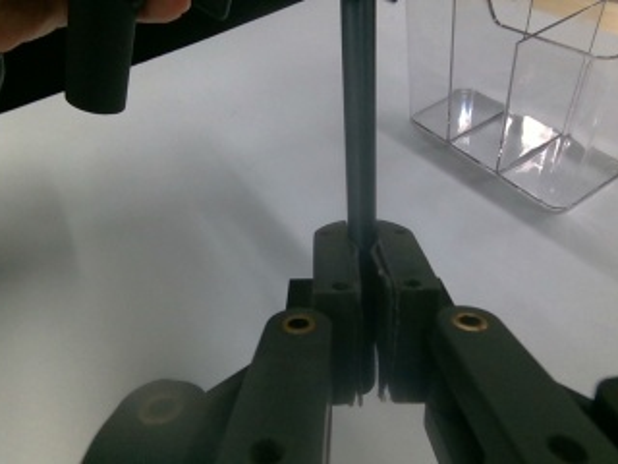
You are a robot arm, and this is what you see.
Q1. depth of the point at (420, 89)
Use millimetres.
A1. 268 mm

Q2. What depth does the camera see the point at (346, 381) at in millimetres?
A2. 76 mm

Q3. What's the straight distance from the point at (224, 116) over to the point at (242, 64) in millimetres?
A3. 93 mm

